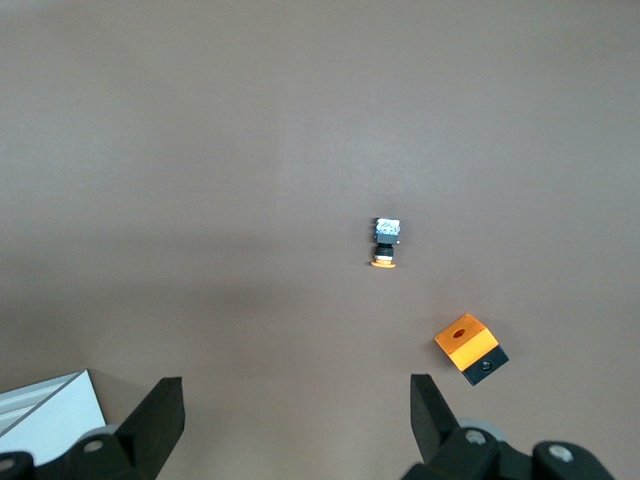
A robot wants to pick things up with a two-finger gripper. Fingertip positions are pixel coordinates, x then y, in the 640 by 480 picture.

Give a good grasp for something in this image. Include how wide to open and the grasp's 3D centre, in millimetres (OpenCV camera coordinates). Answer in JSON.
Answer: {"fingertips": [[449, 367], [494, 332]], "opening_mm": 90, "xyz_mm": [236, 171, 609]}

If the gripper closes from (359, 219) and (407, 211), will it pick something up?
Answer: No

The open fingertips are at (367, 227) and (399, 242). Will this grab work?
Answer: Yes

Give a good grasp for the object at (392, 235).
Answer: [[368, 241], [400, 243]]

